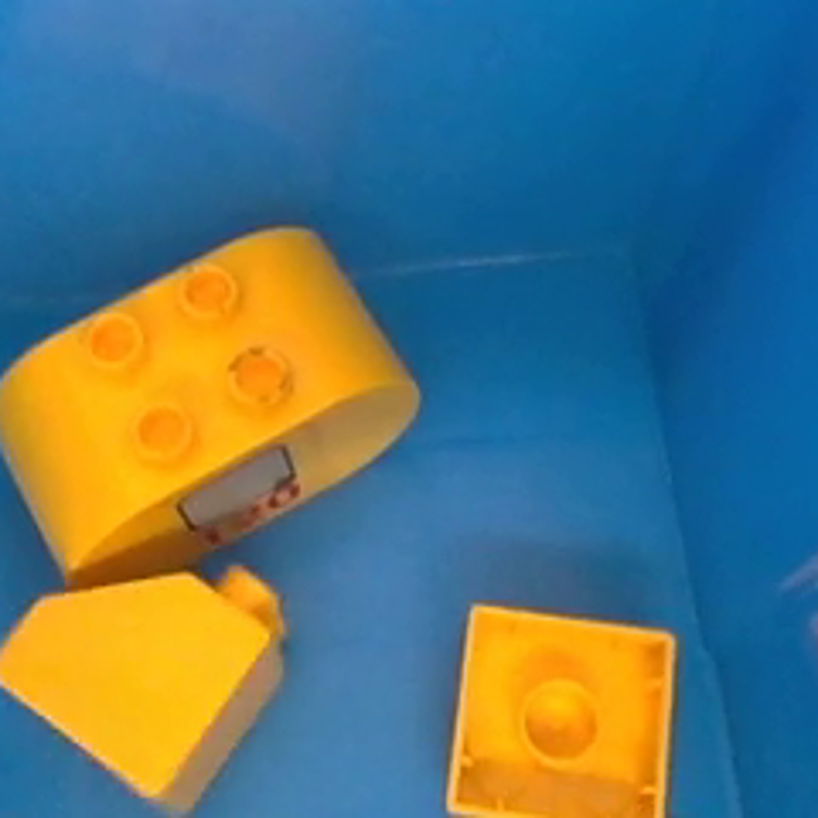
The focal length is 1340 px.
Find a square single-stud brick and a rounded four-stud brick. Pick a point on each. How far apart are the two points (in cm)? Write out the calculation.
Square single-stud brick: pixel (560, 717), depth ~ 20.4 cm
Rounded four-stud brick: pixel (202, 400), depth ~ 19.8 cm
Difference across the image ~ 7.3 cm
Depth difference = 20.4 - 19.8 = 0.6 cm
Distance = sqrt(difference across the image**2 + depth difference**2) = sqrt(7.3**2 + 0.6**2) = 7.3 cm
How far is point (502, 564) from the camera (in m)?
0.224
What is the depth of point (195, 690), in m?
0.190
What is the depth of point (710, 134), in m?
0.194
